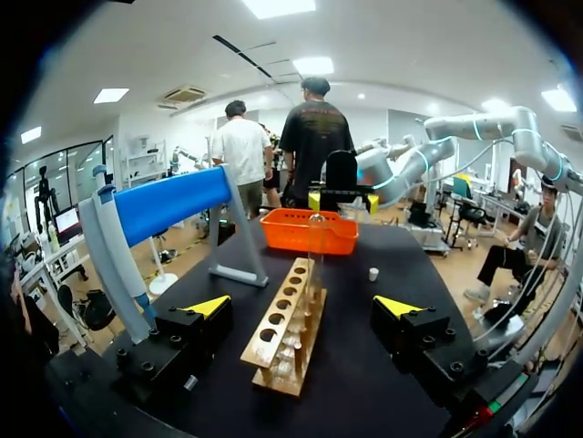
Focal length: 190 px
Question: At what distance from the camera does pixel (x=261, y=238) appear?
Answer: 66.7 centimetres, roughly.

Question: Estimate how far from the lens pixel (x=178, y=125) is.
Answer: Somewhere near 397.9 centimetres.

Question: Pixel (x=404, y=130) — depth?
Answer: Depth: 421.4 centimetres.

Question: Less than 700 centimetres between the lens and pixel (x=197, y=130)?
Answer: yep

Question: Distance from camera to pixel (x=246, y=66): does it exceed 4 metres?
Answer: nope

